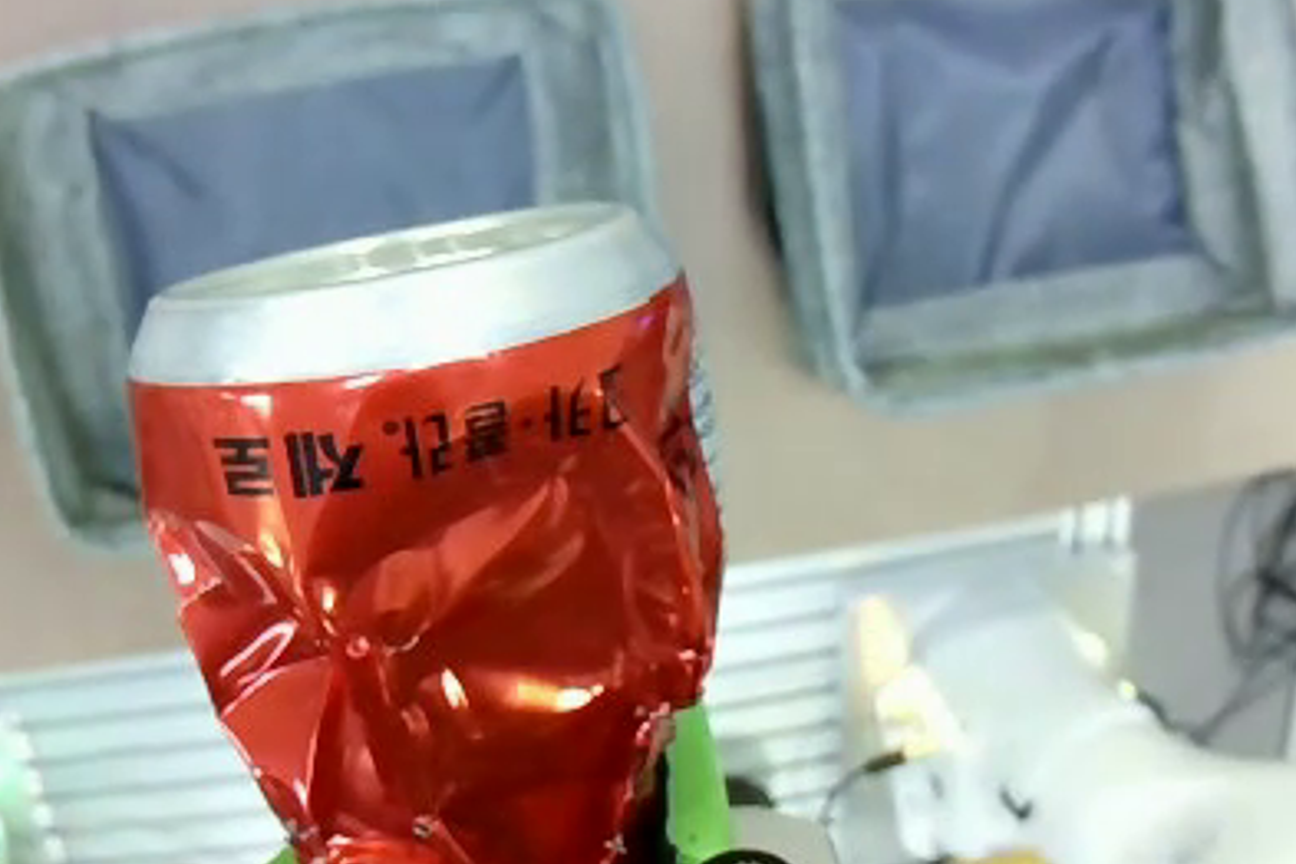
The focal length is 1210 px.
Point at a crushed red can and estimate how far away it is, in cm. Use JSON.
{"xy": [427, 463], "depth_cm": 9.2}
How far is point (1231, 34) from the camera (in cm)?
52.0
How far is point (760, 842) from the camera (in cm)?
11.1
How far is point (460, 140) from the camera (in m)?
0.554
